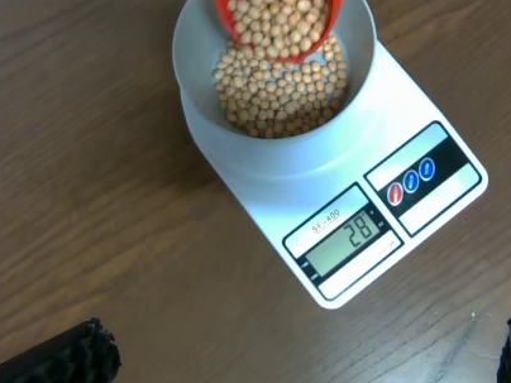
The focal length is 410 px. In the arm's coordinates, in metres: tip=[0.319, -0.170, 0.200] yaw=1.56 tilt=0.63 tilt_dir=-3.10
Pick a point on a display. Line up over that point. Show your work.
Display: pixel (359, 230)
Where the gripper would land: (319, 304)
Gap right in the image ~ 0.027 m
Gap up in the image ~ 0.050 m
Image right, in the arm's axes = (cos(yaw), sin(yaw)) = (cos(1.56), sin(1.56)) = (0.011, 1.000)
Image up, in the arm's axes = (-sin(yaw), cos(yaw)) = (-1.000, 0.011)
Move = gap right * image right + gap up * image up = 0.027 * (0.011, 1.000) + 0.050 * (-1.000, 0.011) = (-0.050, 0.028) m
New position = tip + move = (0.319, -0.170) + (-0.050, 0.028) = (0.269, -0.142) m
Distance to move = sqrt((-0.050)**2 + 0.028**2) = 0.057 m
Lined up before moving (within 0.02 m)? 0.057 >= 0.02, so no
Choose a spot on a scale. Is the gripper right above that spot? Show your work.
Scale: pixel (348, 188)
Where the gripper would land: (319, 304)
Gap right in the image ~ 0.020 m
Gap up in the image ~ 0.078 m
Image right, in the arm's axes = (cos(yaw), sin(yaw)) = (cos(1.56), sin(1.56)) = (0.011, 1.000)
Image up, in the arm's axes = (-sin(yaw), cos(yaw)) = (-1.000, 0.011)
Move = gap right * image right + gap up * image up = 0.020 * (0.011, 1.000) + 0.078 * (-1.000, 0.011) = (-0.078, 0.021) m
New position = tip + move = (0.319, -0.170) + (-0.078, 0.021) = (0.241, -0.149) m
Distance to move = sqrt((-0.078)**2 + 0.021**2) = 0.081 m
Lined up (within 0.02 m)? 0.081 >= 0.02, so no
